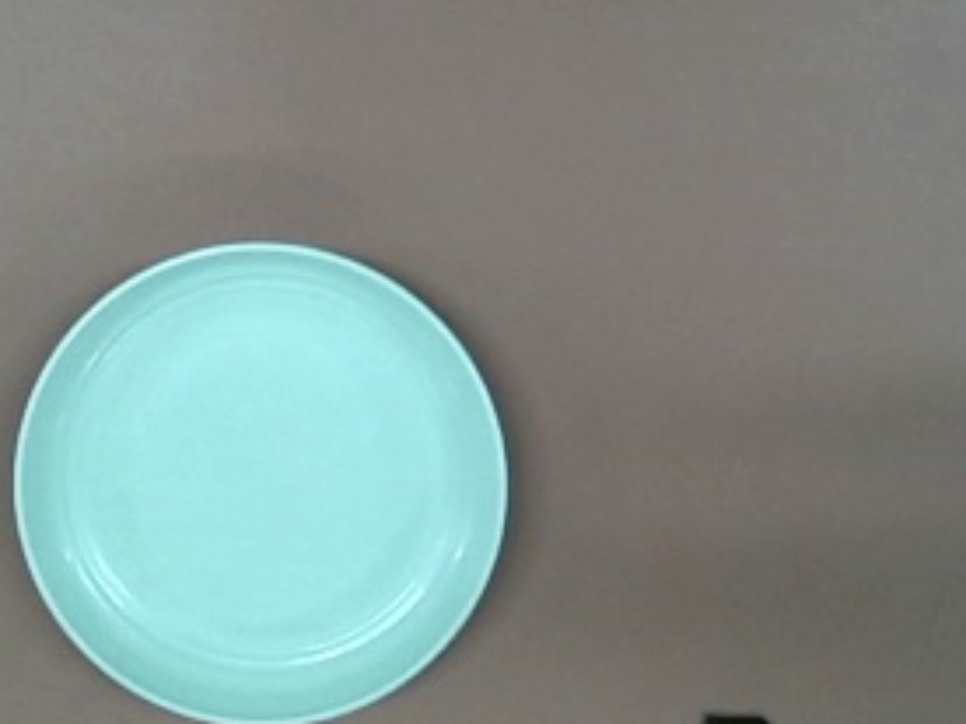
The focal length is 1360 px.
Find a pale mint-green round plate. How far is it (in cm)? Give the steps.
Position in the image: (264, 463)
Edges: (15, 486), (505, 486)
Apparent size = 505 - 15 = 490 px
Actual size ~ 19.8 cm
Depth = focal length * actual size / apparent size = 1360 * 19.8 / 490 = 55.0 cm
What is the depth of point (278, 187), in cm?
56.4
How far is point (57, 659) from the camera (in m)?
0.578
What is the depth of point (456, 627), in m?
0.552
